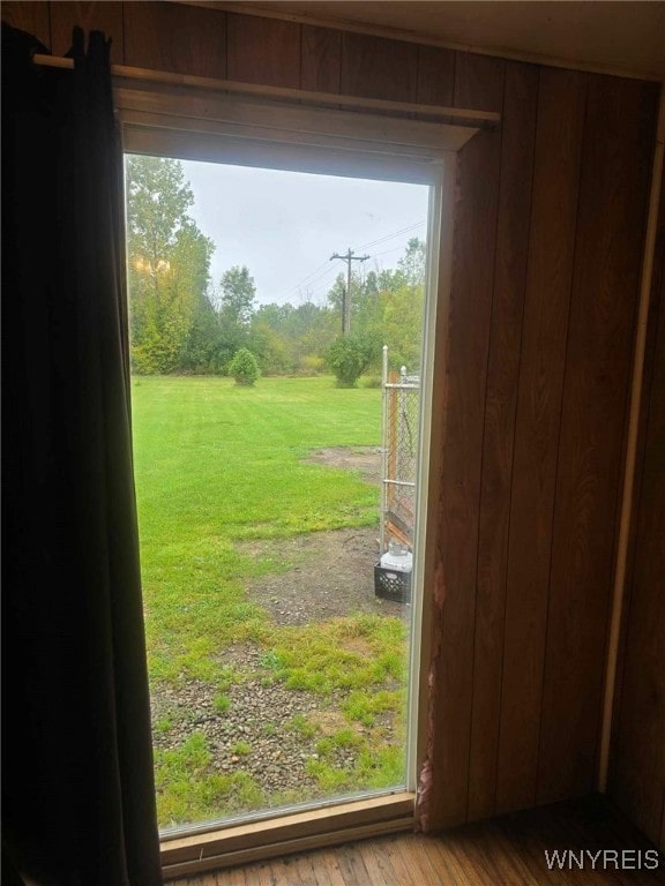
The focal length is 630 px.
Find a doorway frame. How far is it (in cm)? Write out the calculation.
Pixel: (358, 159)
Endpoints: (318, 107), (341, 840)
Span in pixels = sqrt((341 - 318)^2 + (840 - 107)^2) = 733 px
Physical span ≈ 211.8 cm
Depth = focal length * physical span / span in pixels = 630 * 211.8 / 733 = 182.0 cm
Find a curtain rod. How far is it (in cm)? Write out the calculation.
Pixel: (292, 92)
Endpoints: (32, 58), (500, 120)
Span in pixels = sqrt((500 - 32)^2 + (120 - 58)^2) = 472 px
Physical span ≈ 127.2 cm
Depth = focal length * physical span / span in pixels = 630 * 127.2 / 472 = 169.8 cm
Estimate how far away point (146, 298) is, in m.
1.768
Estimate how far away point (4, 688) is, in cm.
156.9
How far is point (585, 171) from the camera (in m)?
1.914
